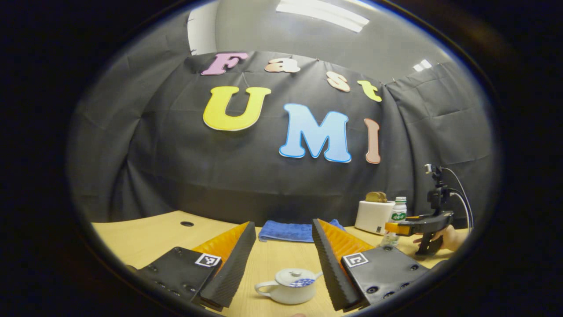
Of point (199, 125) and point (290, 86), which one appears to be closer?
point (199, 125)

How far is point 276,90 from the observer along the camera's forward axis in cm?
77.4

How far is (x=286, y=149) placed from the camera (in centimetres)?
69.8

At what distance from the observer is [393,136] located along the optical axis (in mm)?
846

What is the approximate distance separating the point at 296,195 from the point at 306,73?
3.235ft

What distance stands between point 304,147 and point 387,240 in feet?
2.028

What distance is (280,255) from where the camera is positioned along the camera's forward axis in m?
0.360

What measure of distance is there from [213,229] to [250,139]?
51.8 centimetres

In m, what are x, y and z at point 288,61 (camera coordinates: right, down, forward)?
(0.052, -0.959, 0.875)

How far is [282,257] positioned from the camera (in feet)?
1.138

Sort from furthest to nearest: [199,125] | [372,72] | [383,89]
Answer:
[372,72]
[383,89]
[199,125]

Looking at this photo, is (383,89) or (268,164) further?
(383,89)

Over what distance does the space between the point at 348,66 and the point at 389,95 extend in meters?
0.556

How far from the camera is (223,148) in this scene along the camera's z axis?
2.156 feet

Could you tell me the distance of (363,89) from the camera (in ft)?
3.018

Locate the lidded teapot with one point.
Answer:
(290,286)

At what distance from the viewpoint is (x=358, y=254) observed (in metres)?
0.061

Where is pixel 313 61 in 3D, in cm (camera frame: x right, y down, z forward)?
(27.7, -103.4, 92.0)
